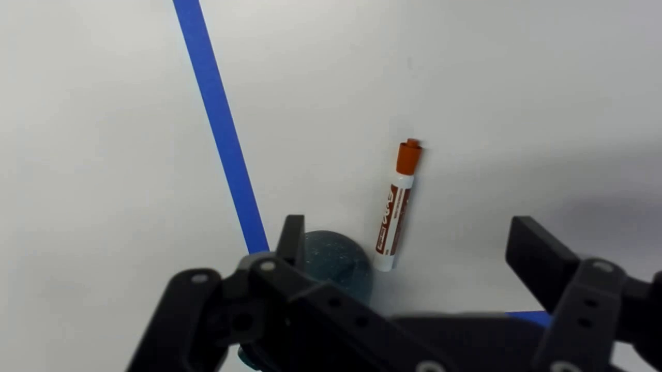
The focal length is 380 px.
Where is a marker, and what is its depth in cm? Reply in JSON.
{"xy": [410, 149], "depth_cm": 30.7}
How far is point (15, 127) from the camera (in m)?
0.407
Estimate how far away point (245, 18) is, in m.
0.316
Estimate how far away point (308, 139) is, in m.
0.341
